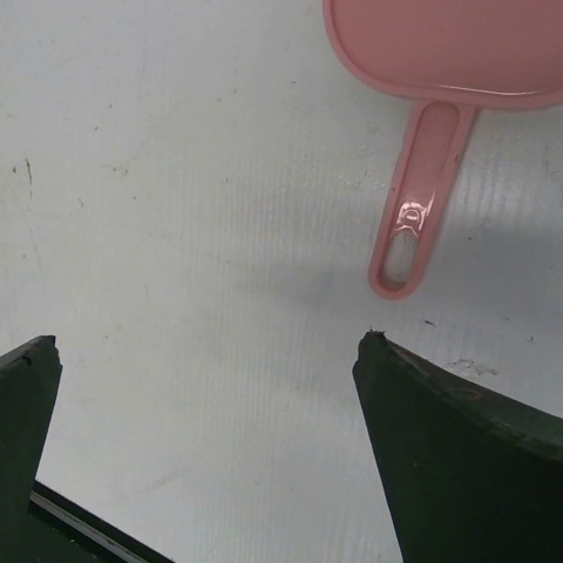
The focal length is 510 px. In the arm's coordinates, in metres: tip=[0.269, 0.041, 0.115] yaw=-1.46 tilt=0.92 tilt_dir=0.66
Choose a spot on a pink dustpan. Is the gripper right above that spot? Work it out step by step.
Pink dustpan: pixel (465, 55)
Where the gripper would land: (334, 300)
Offset right in the picture ≈ 0.050 m
Offset up in the picture ≈ 0.098 m
Picture right, in the arm's axes = (cos(yaw), sin(yaw)) = (cos(-1.46), sin(-1.46)) = (0.111, -0.994)
Picture up, in the arm's axes = (-sin(yaw), cos(yaw)) = (0.994, 0.111)
Move = offset right * picture right + offset up * picture up = 0.050 * (0.111, -0.994) + 0.098 * (0.994, 0.111) = (0.103, -0.039) m
Goal = tip + move = (0.269, 0.041) + (0.103, -0.039) = (0.372, 0.002) m
Distance to move = sqrt(0.103^2 + (-0.039)^2) = 0.110 m
Lined up (within 0.02 m)? 0.110 >= 0.02, so no
